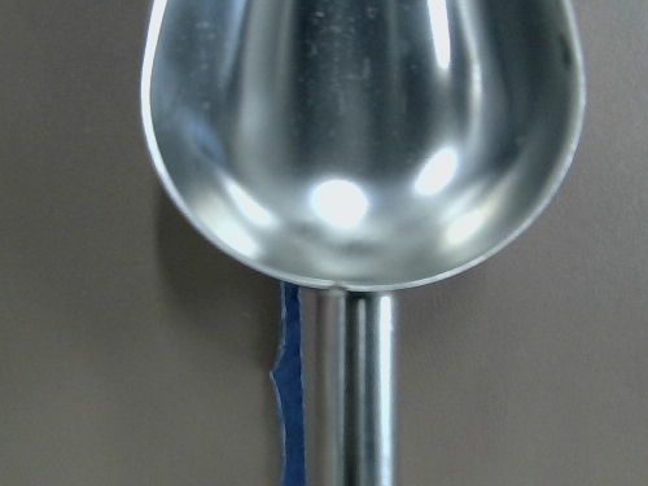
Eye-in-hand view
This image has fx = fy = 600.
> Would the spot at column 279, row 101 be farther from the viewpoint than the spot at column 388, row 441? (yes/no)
Yes.
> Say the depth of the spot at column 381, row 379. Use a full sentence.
The camera is separated from the spot at column 381, row 379 by 12.4 centimeters.
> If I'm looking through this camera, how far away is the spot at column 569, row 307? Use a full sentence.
The camera's distance to the spot at column 569, row 307 comes out to 18.2 centimeters.
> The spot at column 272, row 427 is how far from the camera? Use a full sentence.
Measured from the camera, the spot at column 272, row 427 is 17.7 centimeters away.
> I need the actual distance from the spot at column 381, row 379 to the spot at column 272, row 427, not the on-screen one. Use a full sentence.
The straight-line distance between the spot at column 381, row 379 and the spot at column 272, row 427 is 6.6 centimeters.
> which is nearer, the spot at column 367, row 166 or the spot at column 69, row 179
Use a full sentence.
Looking at the spot at column 367, row 166 and the spot at column 69, row 179, what sits nearer the lens is the spot at column 367, row 166.
